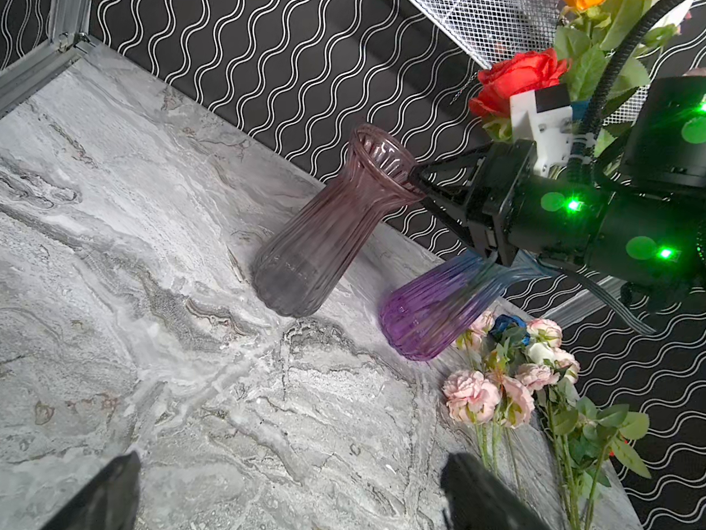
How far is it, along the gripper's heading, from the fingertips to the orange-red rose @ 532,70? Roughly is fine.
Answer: About 33 centimetres.
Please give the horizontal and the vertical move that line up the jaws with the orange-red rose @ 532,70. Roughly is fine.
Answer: Move 22 centimetres right and 8 centimetres up to align with the orange-red rose @ 532,70.
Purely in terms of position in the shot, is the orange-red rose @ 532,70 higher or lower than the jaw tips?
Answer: The orange-red rose @ 532,70 is higher in the shot.
